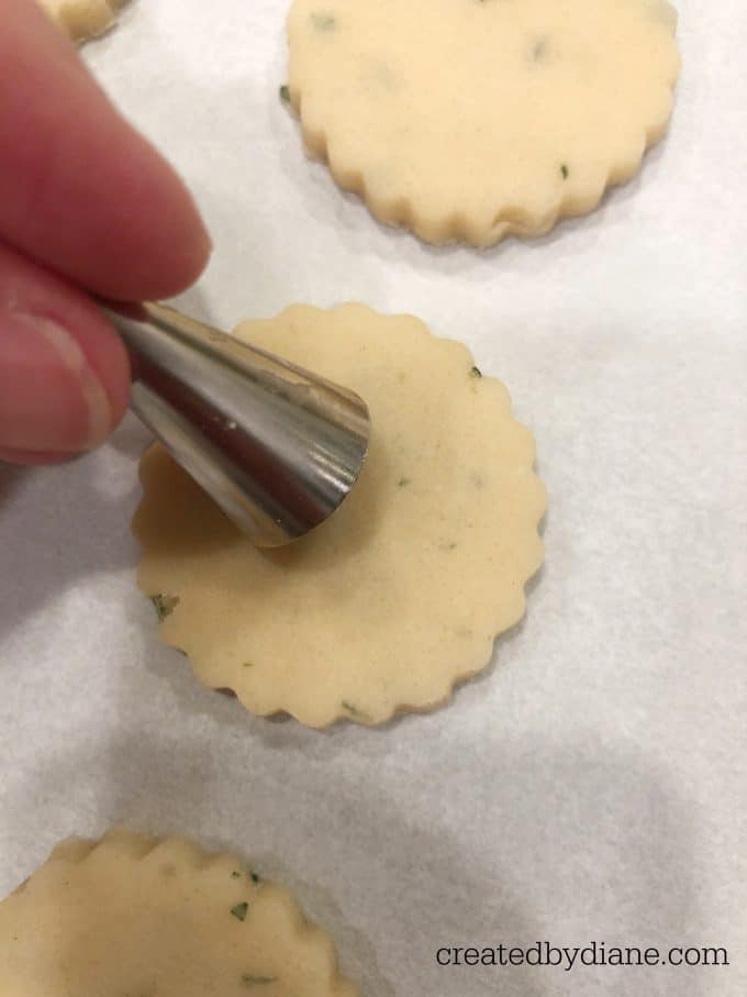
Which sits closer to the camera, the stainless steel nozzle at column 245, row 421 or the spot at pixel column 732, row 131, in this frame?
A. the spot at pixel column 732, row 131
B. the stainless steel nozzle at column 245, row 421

B.

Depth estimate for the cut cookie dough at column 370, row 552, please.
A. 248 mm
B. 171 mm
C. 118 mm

B.

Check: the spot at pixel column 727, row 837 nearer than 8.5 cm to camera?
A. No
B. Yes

A.

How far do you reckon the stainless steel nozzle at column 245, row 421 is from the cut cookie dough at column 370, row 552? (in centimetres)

2.4 cm

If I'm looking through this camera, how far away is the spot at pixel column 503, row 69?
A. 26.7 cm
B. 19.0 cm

B.

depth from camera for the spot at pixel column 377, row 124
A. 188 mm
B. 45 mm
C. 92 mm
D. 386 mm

A.

